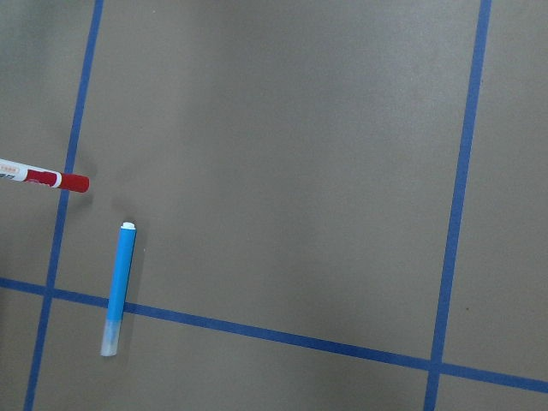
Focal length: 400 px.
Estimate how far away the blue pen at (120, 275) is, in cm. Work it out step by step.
True size ≈ 13.5 cm
Edges: (108, 355), (129, 223)
Size in pixels = √((129 - 108)² + (355 - 223)²) = 134 px
Depth = focal length × true size / size in pixels = 400 × 13.5 / 134 = 40.3 cm
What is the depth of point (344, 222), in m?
0.384
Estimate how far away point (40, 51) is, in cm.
44.1
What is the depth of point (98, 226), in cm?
41.6
